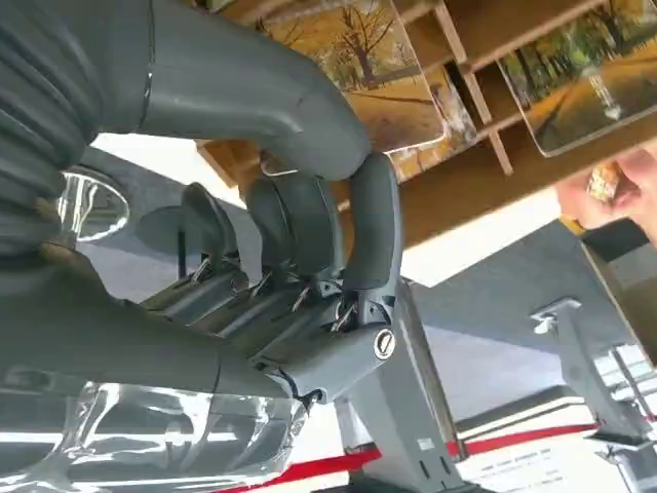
**Question:** Where along the depth axis is the surface at (116, 255), counting from the camera (millimetres)? A rough figure will do.
**Answer:** 1598 millimetres

**Question:** Where along the depth axis is the surface at (631, 31), counting from the camera (millimetres)? A rough figure will do.
**Answer:** 134 millimetres

**Question:** Where along the depth axis is the surface at (363, 402), counting from the camera (millimetres)? A rough figure will do.
**Answer:** 1260 millimetres

**Question:** Where along the depth axis is the surface at (591, 121), counting from the camera (millimetres)? A rough figure will do.
**Answer:** 140 millimetres

**Question:** Where along the depth axis is the surface at (582, 48), counting from the camera (millimetres)? A rough figure will do.
**Answer:** 141 millimetres

**Question:** Where along the depth axis is the surface at (390, 66), counting from the camera (millimetres)? A rough figure will do.
**Answer:** 144 millimetres

